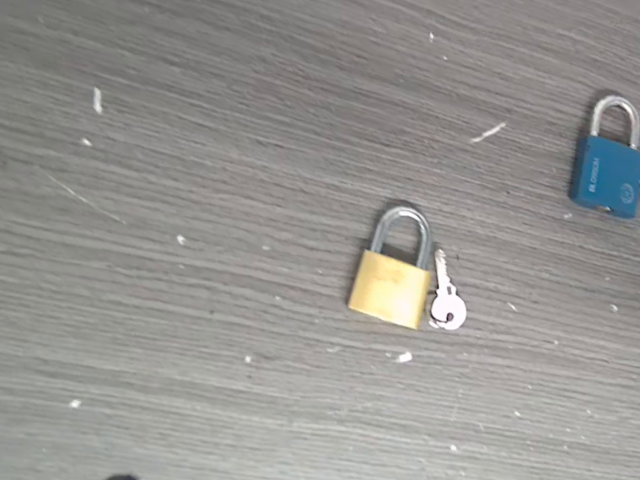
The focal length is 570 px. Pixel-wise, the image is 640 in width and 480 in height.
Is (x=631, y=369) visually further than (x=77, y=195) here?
Yes

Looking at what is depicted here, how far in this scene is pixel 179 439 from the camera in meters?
0.26

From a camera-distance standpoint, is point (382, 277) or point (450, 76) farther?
point (450, 76)

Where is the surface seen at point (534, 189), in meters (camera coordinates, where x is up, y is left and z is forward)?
(0.026, -0.117, 0.291)

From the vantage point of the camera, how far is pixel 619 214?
292 mm

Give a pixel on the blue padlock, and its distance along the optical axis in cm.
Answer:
[605,173], 28.2 cm

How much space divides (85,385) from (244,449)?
0.07 meters

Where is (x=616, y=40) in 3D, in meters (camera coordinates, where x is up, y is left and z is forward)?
(0.111, -0.177, 0.305)

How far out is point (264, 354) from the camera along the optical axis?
0.27 m

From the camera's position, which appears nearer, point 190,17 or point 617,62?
point 190,17

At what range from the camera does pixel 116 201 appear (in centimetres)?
26.6

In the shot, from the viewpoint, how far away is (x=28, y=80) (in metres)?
0.27

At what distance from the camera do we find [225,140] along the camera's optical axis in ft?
0.90

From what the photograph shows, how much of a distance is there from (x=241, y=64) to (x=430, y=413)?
0.18 m

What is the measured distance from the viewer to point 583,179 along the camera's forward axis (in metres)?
0.28

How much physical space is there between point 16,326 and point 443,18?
0.24 meters

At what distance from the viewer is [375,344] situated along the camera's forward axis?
0.906ft

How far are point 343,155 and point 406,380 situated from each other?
4.20 inches
